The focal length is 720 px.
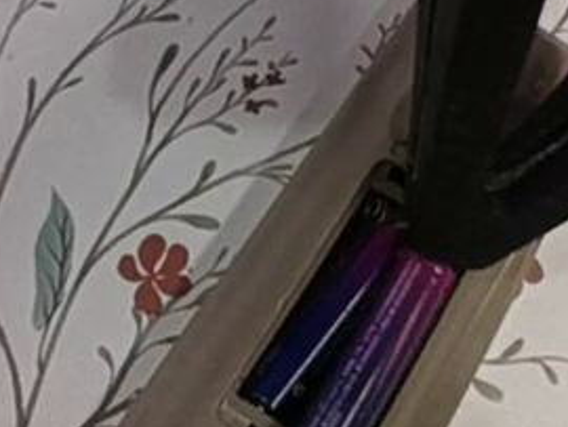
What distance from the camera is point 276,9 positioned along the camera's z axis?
165mm

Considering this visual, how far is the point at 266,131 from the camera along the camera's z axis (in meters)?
0.15

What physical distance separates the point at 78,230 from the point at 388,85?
7.0 cm

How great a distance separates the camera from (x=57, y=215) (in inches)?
5.71

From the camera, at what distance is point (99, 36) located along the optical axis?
159mm

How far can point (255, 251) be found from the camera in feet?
0.42

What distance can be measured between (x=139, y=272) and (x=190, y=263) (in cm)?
1.0

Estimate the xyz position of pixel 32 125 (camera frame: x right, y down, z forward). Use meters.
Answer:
(-0.055, -0.019, 0.151)

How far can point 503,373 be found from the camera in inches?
5.56

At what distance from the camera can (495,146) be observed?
9.9 centimetres

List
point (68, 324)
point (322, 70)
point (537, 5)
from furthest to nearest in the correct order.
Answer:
point (322, 70), point (68, 324), point (537, 5)

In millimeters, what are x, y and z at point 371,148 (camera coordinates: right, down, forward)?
(16, -12, 134)

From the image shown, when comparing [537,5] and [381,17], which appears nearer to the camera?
[537,5]

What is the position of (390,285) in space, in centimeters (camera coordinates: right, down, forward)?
(1.8, 1.2, 12.1)

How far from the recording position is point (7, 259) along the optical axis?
141 mm

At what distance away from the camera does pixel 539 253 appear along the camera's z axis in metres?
0.15

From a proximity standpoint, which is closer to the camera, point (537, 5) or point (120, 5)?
point (537, 5)

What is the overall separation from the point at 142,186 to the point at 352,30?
62 mm

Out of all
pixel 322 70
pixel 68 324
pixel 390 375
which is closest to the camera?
pixel 390 375

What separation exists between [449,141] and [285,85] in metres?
0.07

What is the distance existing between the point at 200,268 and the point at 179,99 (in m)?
0.04

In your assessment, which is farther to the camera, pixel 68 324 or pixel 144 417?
pixel 68 324
